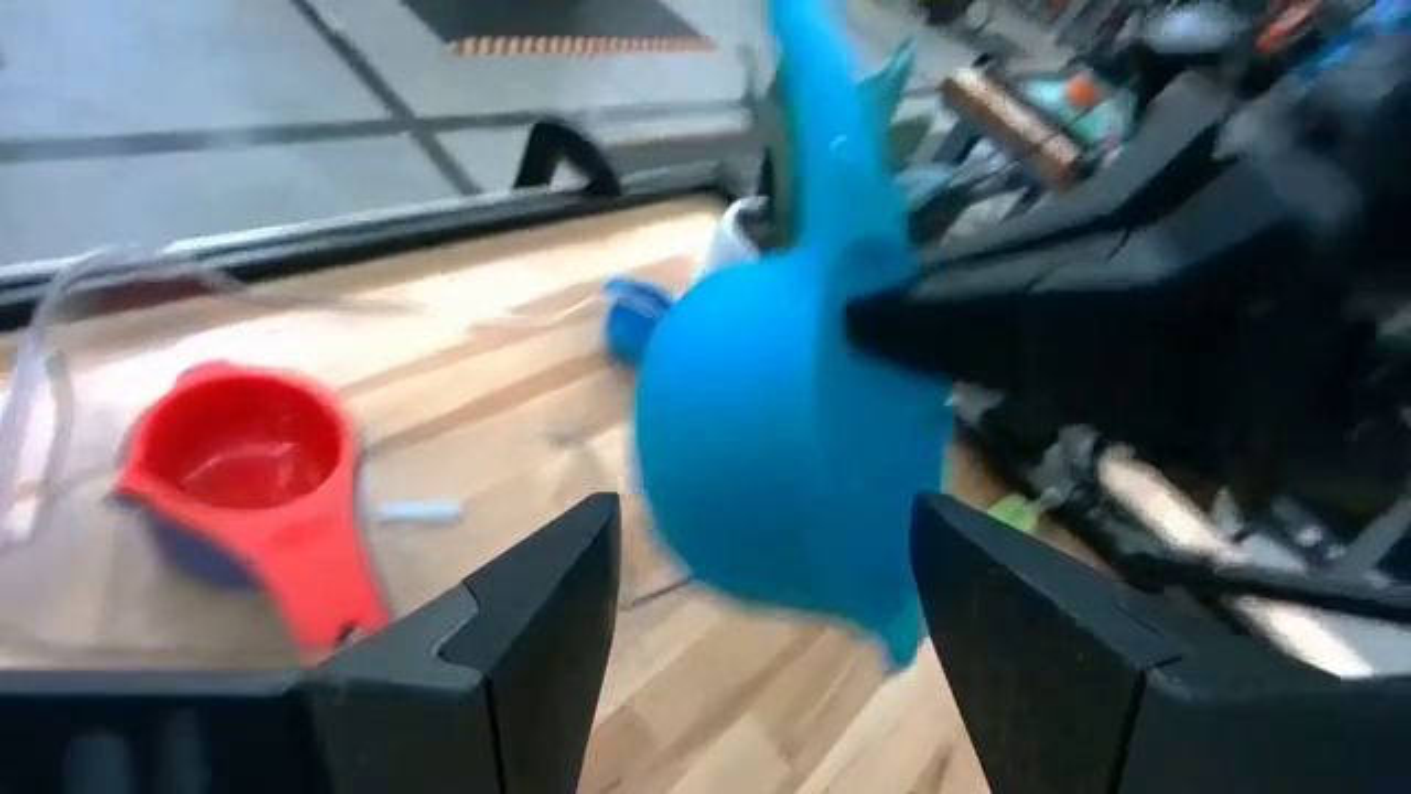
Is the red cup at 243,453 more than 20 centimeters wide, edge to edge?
No.
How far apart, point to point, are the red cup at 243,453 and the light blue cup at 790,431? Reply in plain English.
Measured point to point, the red cup at 243,453 and the light blue cup at 790,431 are 30.9 centimeters apart.
